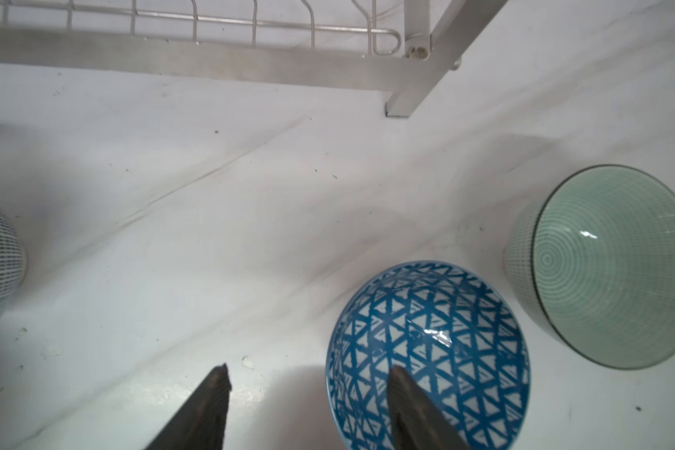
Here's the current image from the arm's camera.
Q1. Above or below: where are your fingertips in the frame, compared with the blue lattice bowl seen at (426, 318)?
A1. below

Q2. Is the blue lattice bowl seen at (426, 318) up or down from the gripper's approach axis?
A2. down

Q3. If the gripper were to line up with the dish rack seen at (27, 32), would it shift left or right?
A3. left

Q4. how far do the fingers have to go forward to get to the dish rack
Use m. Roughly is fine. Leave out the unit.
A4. 0.11

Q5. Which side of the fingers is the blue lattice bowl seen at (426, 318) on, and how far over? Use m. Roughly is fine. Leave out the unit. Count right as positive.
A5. +0.09

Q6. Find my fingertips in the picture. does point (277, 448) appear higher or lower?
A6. lower

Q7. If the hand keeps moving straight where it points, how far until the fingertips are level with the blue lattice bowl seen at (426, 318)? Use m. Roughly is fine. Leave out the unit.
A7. 0.09

